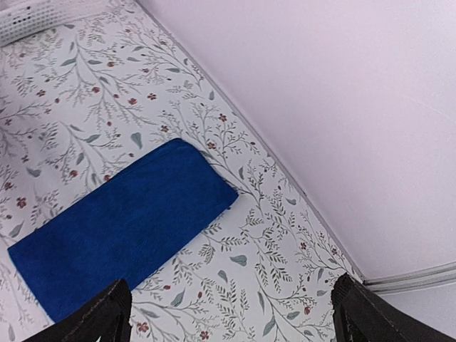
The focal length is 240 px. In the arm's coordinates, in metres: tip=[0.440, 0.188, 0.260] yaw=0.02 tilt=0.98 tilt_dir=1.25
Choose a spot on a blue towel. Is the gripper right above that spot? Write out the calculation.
Blue towel: pixel (130, 224)
Where the gripper would land: (150, 282)
Gap right in the picture: about -0.033 m
Gap up in the picture: about 0.078 m
Picture right, in the arm's axes = (cos(yaw), sin(yaw)) = (cos(0.02), sin(0.02)) = (1.000, 0.020)
Picture up, in the arm's axes = (-sin(yaw), cos(yaw)) = (-0.020, 1.000)
Move = gap right * picture right + gap up * picture up = -0.033 * (1.000, 0.020) + 0.078 * (-0.020, 1.000) = (-0.035, 0.077) m
Target = tip + move = (0.440, 0.188) + (-0.035, 0.077) = (0.405, 0.265) m
Length of the move = sqrt((-0.035)^2 + 0.077^2) = 0.085 m
Lined up (within 0.02 m)? 0.085 >= 0.02, so no
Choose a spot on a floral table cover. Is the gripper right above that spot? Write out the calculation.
Floral table cover: pixel (100, 88)
Where the gripper would land: (150, 282)
Gap right in the picture: about -0.133 m
Gap up in the picture: about 0.312 m
Picture right, in the arm's axes = (cos(yaw), sin(yaw)) = (cos(0.02), sin(0.02)) = (1.000, 0.020)
Picture up, in the arm's axes = (-sin(yaw), cos(yaw)) = (-0.020, 1.000)
Move = gap right * picture right + gap up * picture up = -0.133 * (1.000, 0.020) + 0.312 * (-0.020, 1.000) = (-0.139, 0.309) m
Target = tip + move = (0.440, 0.188) + (-0.139, 0.309) = (0.301, 0.497) m
Length of the move = sqrt((-0.139)^2 + 0.309^2) = 0.339 m
Lined up (within 0.02 m)? 0.339 >= 0.02, so no
